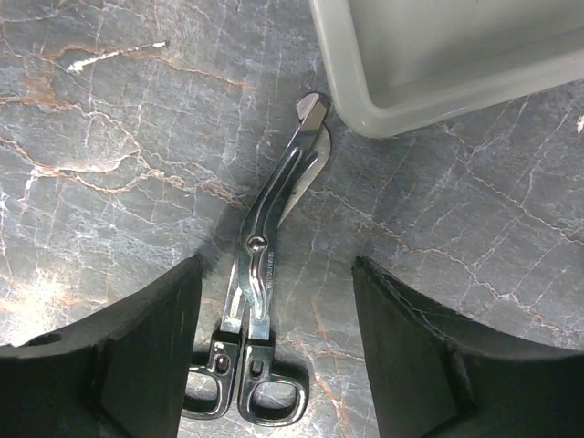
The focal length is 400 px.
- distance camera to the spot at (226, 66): 5 inches.
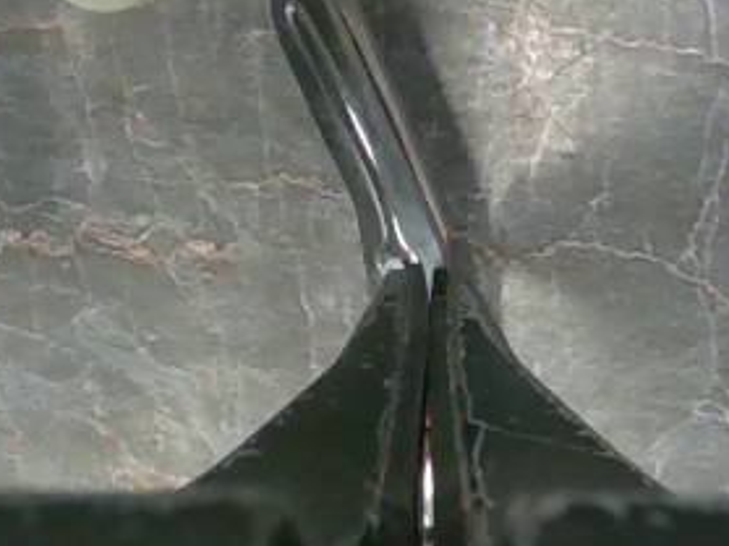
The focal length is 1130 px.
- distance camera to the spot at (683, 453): 6 inches.
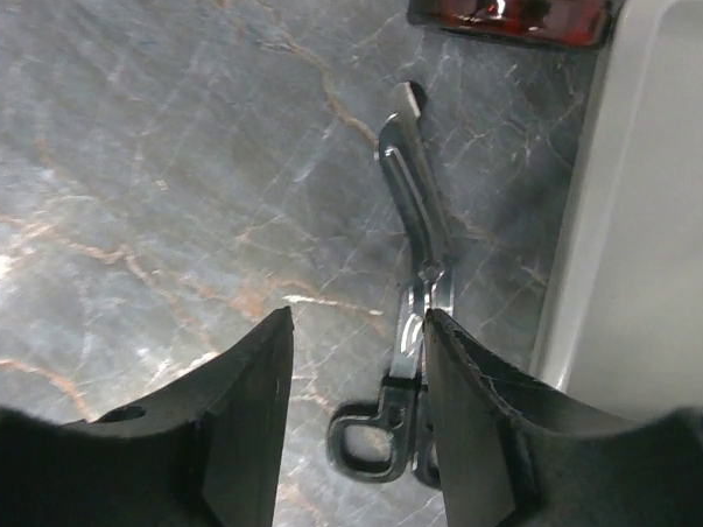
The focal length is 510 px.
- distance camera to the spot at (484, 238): 6 inches.
